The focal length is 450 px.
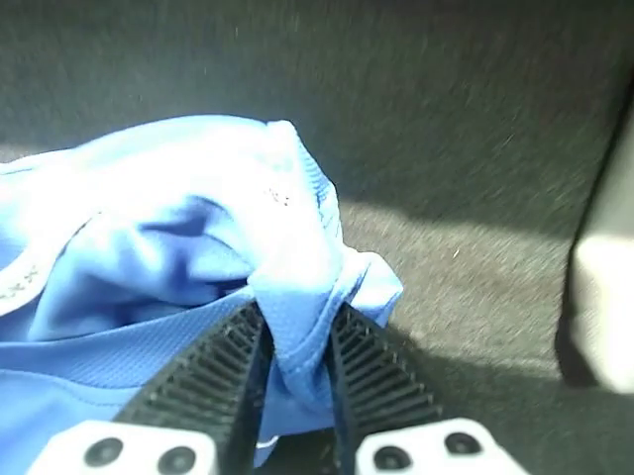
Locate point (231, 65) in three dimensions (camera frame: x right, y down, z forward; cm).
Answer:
(-3.8, -7.9, 21.6)

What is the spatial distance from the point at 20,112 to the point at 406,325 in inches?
8.84

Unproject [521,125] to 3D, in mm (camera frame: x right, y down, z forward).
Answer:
(99, -50, 214)

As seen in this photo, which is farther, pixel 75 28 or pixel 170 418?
pixel 75 28

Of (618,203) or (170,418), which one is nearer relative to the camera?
(170,418)

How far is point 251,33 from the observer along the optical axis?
0.697 feet

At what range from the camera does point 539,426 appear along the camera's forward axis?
0.780 ft

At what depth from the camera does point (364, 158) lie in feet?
0.721

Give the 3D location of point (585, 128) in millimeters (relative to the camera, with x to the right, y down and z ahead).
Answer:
(129, -49, 212)

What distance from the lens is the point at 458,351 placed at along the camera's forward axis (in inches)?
9.19

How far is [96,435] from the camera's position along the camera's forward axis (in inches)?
3.01

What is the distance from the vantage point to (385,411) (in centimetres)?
8.8

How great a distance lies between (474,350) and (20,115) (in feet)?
0.855

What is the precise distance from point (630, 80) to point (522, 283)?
0.107 meters

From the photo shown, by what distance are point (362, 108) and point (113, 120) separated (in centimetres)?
12.4

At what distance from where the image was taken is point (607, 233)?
21.9 centimetres

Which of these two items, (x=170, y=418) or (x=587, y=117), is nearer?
(x=170, y=418)

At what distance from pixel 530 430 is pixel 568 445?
0.87 inches

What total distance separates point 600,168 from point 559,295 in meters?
0.064

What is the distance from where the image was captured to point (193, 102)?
22.0 cm

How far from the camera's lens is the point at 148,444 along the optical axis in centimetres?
7.5
